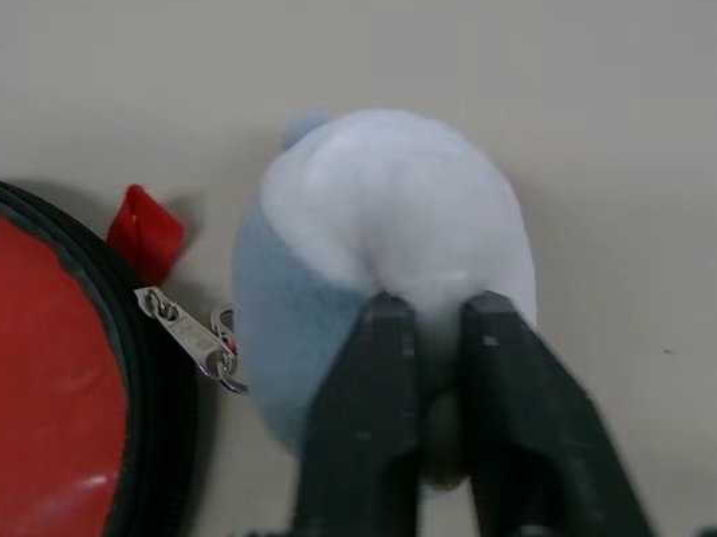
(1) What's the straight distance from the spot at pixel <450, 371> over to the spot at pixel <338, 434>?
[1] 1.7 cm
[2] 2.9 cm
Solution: [2] 2.9 cm
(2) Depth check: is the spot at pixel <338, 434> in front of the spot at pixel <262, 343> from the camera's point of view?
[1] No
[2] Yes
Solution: [2] Yes
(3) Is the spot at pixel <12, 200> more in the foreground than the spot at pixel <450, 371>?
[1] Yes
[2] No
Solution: [2] No
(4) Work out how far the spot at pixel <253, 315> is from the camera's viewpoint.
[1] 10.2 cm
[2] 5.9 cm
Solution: [1] 10.2 cm
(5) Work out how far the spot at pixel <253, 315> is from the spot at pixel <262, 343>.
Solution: 0.6 cm
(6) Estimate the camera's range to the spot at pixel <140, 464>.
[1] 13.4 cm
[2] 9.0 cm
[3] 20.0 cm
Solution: [1] 13.4 cm
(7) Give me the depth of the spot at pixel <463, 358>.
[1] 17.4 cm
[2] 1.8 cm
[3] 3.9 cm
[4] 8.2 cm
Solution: [4] 8.2 cm
